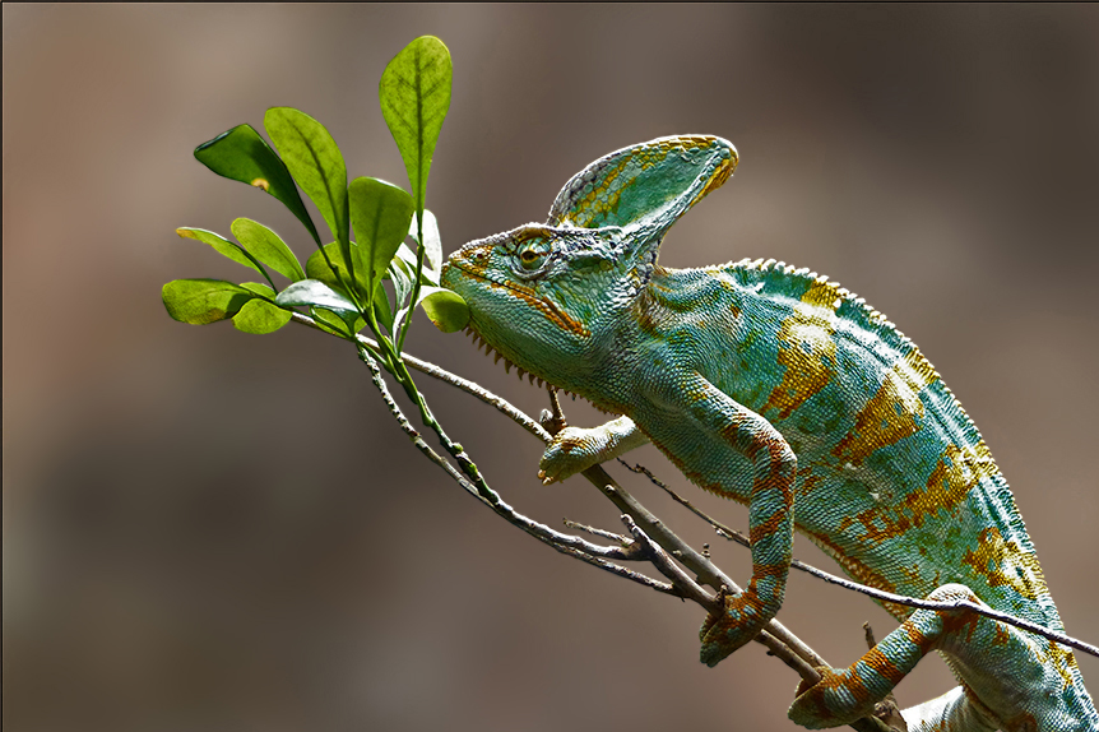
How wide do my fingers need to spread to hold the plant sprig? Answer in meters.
0.08 metres
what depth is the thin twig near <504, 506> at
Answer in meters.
0.35 metres
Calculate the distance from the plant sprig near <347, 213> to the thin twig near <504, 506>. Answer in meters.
0.09 metres
